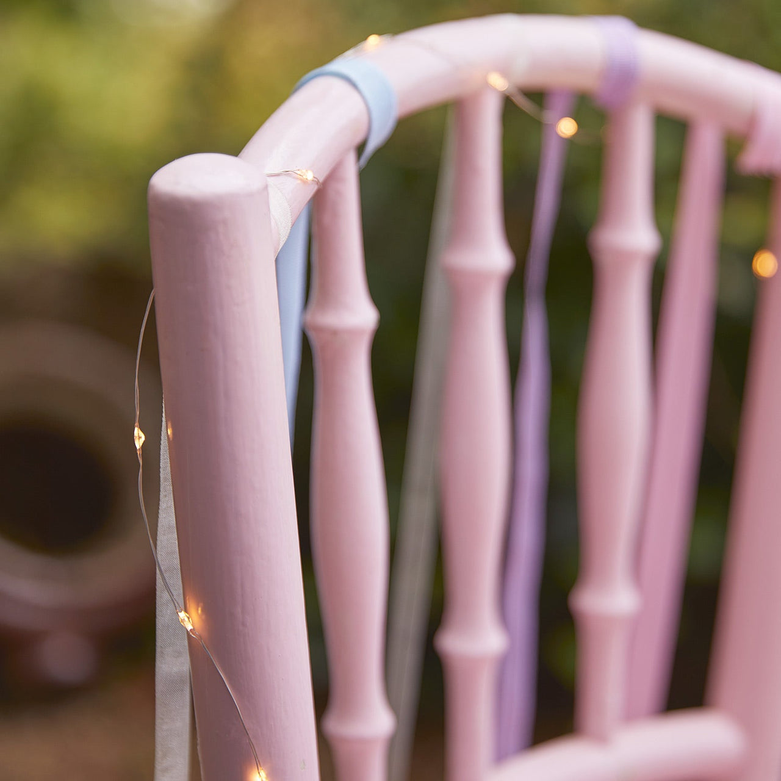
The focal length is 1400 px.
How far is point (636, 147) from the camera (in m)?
0.501
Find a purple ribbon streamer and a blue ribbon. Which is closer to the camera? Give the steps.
Purple ribbon streamer: at (540, 399), depth ≈ 53.7 cm
Blue ribbon: at (298, 232), depth ≈ 39.8 cm
Comparison: 39.8 < 53.7
Closer: blue ribbon
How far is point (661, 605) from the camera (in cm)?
57.1
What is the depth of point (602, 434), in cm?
52.5
